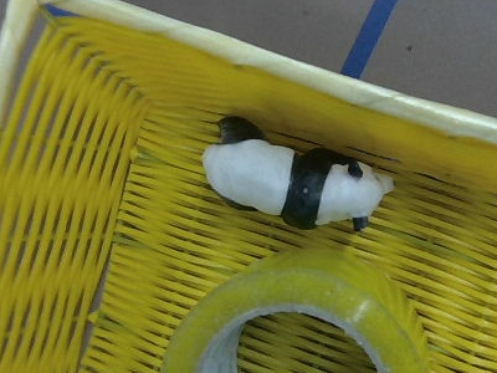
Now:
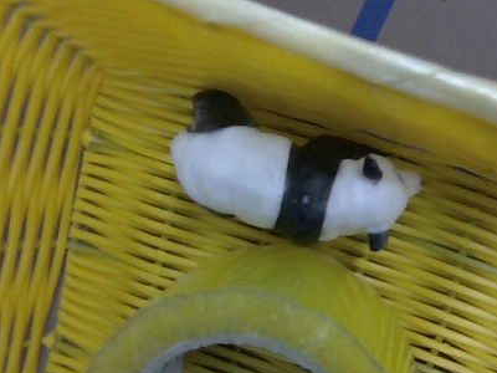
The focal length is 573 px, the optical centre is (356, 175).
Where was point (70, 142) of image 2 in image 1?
[121, 156]
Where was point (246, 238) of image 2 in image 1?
[257, 231]
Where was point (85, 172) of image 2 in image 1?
[130, 180]
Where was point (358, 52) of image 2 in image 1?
[342, 81]
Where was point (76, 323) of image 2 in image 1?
[116, 303]
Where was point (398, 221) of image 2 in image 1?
[377, 215]
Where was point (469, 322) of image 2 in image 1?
[436, 296]
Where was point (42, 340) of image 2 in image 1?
[88, 316]
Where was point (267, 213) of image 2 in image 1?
[277, 201]
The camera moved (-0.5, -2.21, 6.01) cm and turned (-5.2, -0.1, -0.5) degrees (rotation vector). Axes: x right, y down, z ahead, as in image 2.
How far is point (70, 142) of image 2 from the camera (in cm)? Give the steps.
Match in image 1: (121, 156)
Lens distortion: small
Without the rotation = (121, 156) rotated by (5.2, 0.1, 0.5) degrees = (121, 102)
Parallax in x = 121 - 70 = 51 px
Pixels from centre = 121 - 356 = -235 px
Depth = (focal length * move right - pixels from centre * move ahead) / parallax = (573 * (-0.5) - (-235) * 6.01) / 51 = (-286.5 - (-1412.35)) / 51 = 1125.85 / 51 = 22.1 cm
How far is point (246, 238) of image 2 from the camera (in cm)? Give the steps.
Match in image 1: (257, 231)
Lens distortion: small
Without the rotation = (257, 231) rotated by (5.2, 0.1, 0.5) degrees = (258, 178)
Parallax in y = 178 - 238 = -60 px
Pixels from centre = 178 - 175 = 3 px
Depth = (focal length * move down - pixels from centre * move ahead) / parallax = (573 * (-2.21) - 3 * 6.01) / (-60) = (-1266.33 - 18.03) / (-60) = -1284.36 / (-60) = 21.4 cm
